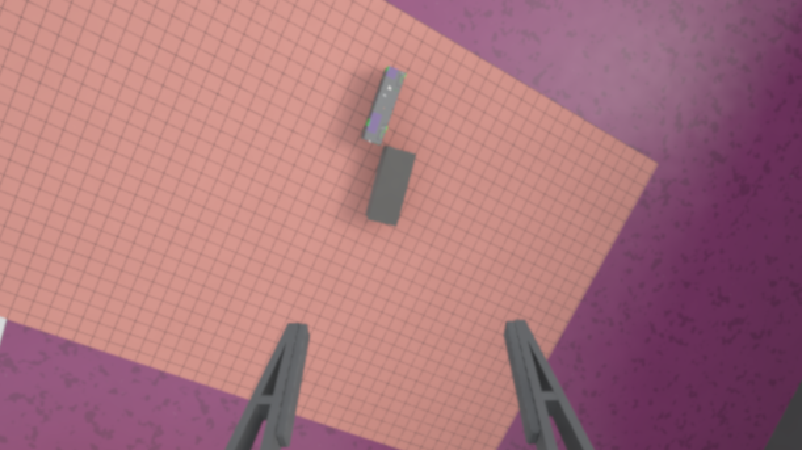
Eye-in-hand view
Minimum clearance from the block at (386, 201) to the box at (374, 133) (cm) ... 0.6
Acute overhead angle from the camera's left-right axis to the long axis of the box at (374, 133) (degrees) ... 69
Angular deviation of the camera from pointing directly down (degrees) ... 16
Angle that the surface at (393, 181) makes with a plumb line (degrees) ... 90
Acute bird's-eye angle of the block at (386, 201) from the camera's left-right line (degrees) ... 75
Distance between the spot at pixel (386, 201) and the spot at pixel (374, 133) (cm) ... 6.3
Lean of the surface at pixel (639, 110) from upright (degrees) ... 90
